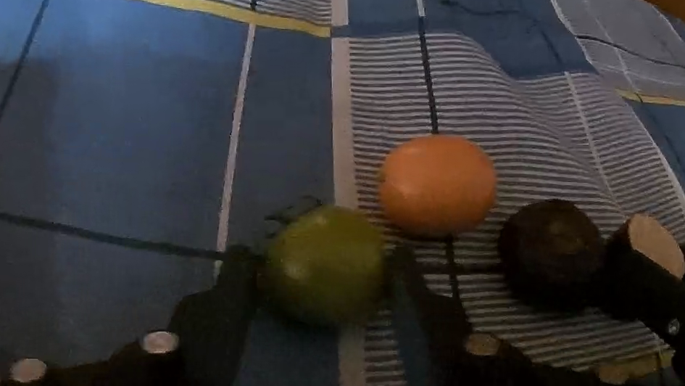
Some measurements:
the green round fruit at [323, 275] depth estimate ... 4.2 inches
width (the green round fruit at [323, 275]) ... 1.2 inches
